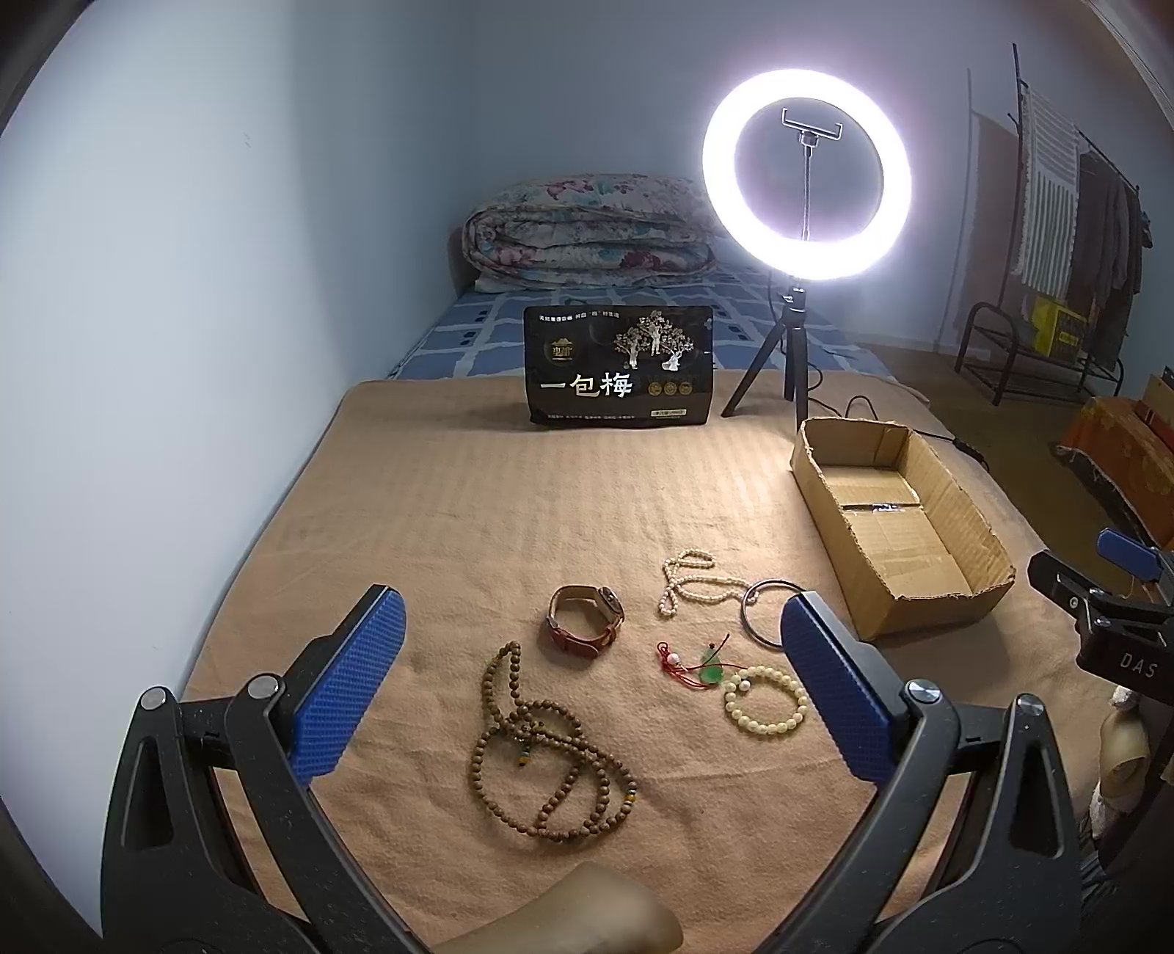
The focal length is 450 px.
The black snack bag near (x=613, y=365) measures 15 cm across.
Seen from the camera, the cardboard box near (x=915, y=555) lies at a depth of 36 cm.
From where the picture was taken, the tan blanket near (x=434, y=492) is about 48 cm away.
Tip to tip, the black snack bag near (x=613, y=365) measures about 23 cm.
